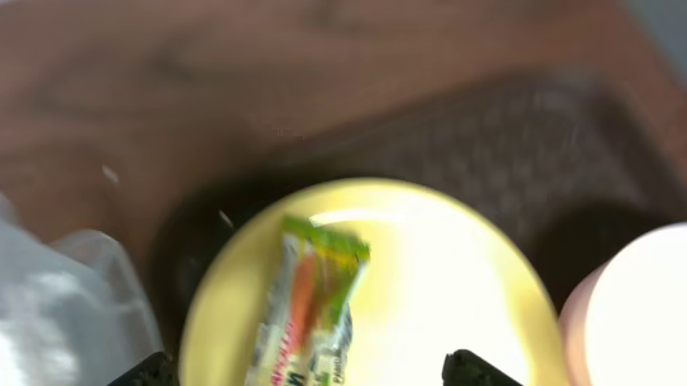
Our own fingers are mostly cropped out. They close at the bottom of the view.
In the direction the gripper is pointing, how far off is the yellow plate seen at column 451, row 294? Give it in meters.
0.115 meters
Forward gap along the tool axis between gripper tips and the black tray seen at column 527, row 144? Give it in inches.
7.1 inches
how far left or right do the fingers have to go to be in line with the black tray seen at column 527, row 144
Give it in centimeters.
right 13.7 centimeters
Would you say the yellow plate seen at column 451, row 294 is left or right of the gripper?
right
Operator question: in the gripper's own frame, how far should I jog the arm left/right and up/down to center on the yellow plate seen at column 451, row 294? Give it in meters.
right 0.079 meters, then down 0.059 meters
